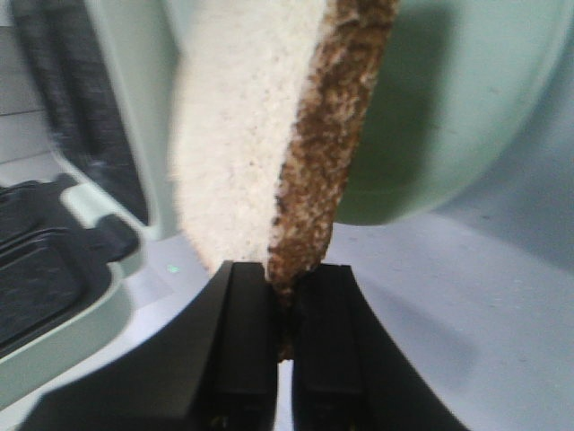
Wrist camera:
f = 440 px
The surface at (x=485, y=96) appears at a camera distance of 12.8 centimeters.
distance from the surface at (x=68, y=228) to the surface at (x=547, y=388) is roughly 29.6 centimeters
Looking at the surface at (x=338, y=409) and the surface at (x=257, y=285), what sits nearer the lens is the surface at (x=338, y=409).
